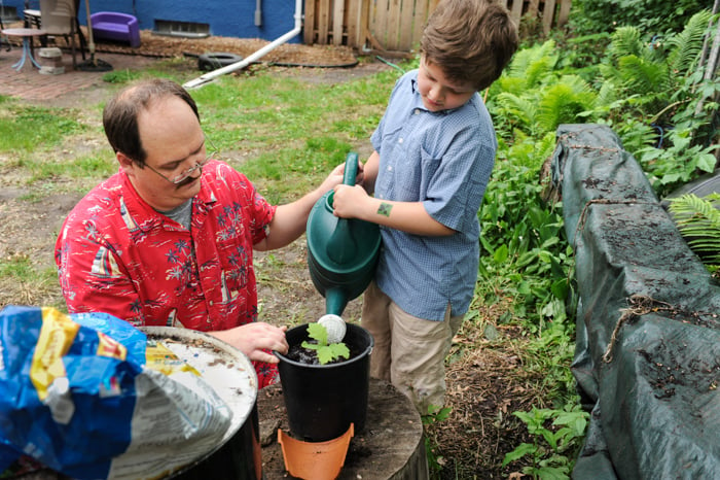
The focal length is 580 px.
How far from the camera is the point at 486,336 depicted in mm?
3082

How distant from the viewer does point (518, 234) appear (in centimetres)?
364

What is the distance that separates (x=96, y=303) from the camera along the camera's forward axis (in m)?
1.40

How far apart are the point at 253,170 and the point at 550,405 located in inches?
131

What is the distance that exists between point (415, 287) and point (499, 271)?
1794 mm

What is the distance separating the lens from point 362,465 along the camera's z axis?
1.47 metres

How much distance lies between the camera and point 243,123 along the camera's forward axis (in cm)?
629

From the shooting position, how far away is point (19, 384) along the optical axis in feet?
2.02

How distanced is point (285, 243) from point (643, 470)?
124cm

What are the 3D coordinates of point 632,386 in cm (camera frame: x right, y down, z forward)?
(80, 43, 169)

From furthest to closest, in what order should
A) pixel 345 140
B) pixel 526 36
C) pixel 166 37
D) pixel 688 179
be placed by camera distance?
1. pixel 166 37
2. pixel 526 36
3. pixel 345 140
4. pixel 688 179

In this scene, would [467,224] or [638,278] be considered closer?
[467,224]

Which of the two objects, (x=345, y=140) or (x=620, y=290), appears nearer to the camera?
(x=620, y=290)

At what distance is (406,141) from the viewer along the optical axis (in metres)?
1.73

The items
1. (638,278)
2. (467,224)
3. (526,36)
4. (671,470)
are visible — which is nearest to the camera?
(671,470)

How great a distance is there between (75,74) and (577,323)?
7971mm

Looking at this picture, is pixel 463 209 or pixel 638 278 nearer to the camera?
pixel 463 209

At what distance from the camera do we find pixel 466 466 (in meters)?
2.29

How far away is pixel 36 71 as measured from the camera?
8.21m

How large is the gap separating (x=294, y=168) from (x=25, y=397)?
15.0 ft

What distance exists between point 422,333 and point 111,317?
1.19 meters

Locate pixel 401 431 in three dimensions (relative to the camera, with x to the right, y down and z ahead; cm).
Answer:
(11, 52, 157)

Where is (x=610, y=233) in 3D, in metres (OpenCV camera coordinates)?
(1.09, -0.03, 2.50)
